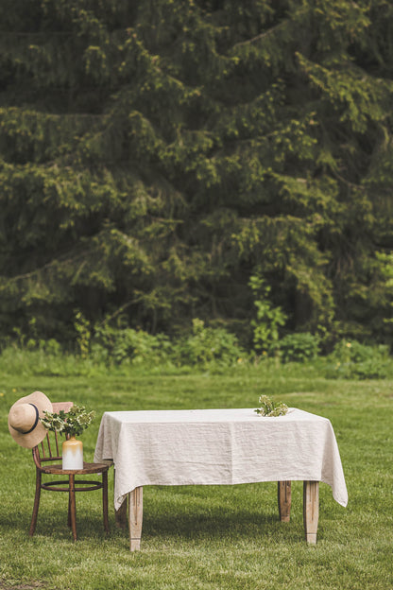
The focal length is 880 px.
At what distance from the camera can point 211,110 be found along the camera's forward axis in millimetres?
18625

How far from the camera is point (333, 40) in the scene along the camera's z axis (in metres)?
18.4

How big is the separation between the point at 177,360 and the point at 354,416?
18.7 feet

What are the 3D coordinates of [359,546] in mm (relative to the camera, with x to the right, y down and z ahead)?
(1154, 1776, 6230)

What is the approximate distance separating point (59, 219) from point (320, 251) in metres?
5.85

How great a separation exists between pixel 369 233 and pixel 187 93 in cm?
522

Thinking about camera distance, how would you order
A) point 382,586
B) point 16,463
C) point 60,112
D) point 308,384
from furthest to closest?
point 60,112
point 308,384
point 16,463
point 382,586

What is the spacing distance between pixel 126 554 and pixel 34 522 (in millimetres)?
886

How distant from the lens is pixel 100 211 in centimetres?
1870

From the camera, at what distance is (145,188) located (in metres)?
18.4

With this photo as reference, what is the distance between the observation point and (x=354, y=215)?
1866 cm

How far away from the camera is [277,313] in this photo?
18234mm

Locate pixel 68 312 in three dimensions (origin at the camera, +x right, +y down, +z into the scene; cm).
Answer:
(-285, 39, 1962)

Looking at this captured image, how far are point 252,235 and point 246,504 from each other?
33.8 ft

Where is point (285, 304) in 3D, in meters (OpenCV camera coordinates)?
(2.02, 0.22, 19.91)

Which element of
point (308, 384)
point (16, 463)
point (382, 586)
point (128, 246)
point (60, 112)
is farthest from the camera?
point (60, 112)

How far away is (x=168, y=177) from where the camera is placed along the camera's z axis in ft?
63.8

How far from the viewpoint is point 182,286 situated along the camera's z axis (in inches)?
712

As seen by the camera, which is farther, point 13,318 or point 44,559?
point 13,318

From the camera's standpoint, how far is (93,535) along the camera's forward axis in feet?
21.5

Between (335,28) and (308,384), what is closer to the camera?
(308,384)

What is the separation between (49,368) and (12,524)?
8.97 meters
